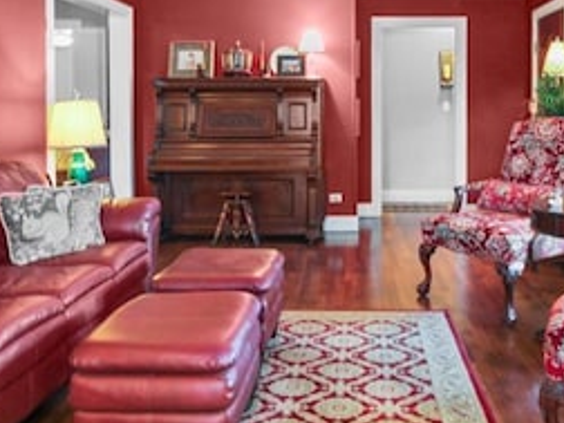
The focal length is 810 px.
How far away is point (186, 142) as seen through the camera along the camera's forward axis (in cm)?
707

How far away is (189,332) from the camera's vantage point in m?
2.58

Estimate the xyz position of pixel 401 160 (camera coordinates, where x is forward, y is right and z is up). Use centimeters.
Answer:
(1006, 151, 65)

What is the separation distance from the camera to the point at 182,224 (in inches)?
281

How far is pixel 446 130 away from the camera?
10.0 meters

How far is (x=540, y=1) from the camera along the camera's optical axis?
7402 mm

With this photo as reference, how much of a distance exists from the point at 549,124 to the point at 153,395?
11.4 ft

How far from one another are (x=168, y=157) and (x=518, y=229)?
11.7 ft

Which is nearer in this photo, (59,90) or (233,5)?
(233,5)

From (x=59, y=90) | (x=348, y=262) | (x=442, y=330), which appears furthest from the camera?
(x=59, y=90)

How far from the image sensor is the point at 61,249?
3.99 metres

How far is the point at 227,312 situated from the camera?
280 cm

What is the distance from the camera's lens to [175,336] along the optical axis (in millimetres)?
2545

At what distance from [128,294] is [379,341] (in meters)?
1.26

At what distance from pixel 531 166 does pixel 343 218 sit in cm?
286

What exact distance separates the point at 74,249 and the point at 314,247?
308cm

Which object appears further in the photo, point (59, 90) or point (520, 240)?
point (59, 90)

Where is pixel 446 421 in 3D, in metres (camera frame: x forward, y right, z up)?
(2.96, 0.61, -0.77)

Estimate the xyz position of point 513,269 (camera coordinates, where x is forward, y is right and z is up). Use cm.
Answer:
(421, 123, -31)

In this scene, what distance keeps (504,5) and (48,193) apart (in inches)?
218

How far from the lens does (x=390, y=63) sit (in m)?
9.98

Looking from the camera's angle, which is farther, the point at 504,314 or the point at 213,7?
the point at 213,7

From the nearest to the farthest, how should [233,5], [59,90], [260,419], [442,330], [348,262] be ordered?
1. [260,419]
2. [442,330]
3. [348,262]
4. [233,5]
5. [59,90]
